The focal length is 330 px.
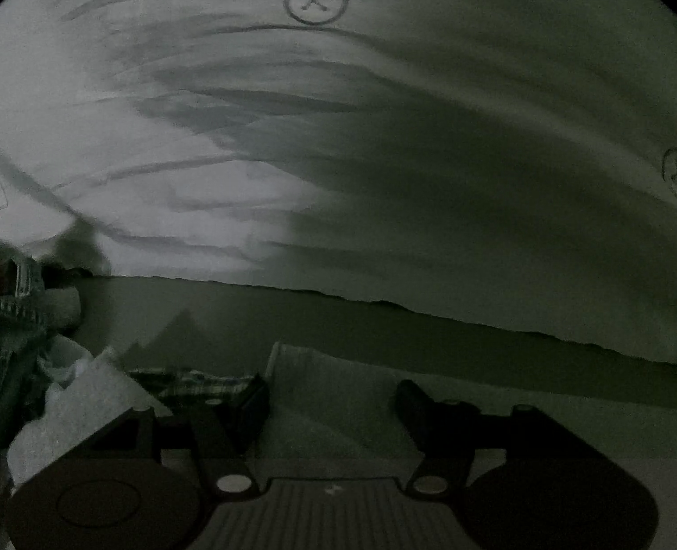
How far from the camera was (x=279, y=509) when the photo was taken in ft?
0.159

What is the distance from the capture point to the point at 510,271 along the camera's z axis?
185 millimetres

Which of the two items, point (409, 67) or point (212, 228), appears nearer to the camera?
point (409, 67)

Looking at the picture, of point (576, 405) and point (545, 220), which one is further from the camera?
point (545, 220)

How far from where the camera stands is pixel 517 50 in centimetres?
11.7

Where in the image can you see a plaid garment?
(190, 384)

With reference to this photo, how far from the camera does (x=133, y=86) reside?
181 millimetres

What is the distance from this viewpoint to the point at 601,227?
0.152 meters

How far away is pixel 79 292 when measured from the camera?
0.777 feet

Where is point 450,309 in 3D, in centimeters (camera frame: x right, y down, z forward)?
(6.8, 2.0, 19.4)

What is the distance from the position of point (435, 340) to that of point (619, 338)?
0.133m

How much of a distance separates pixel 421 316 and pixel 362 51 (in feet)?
0.507

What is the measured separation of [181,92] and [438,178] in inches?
6.85

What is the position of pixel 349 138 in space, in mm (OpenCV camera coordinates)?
(6, -78, 179)

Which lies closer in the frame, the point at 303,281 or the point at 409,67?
the point at 409,67

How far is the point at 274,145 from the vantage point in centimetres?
19.0

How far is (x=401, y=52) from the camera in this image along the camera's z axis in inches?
5.50

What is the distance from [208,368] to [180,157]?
0.474ft

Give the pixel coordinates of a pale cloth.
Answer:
[333,386]
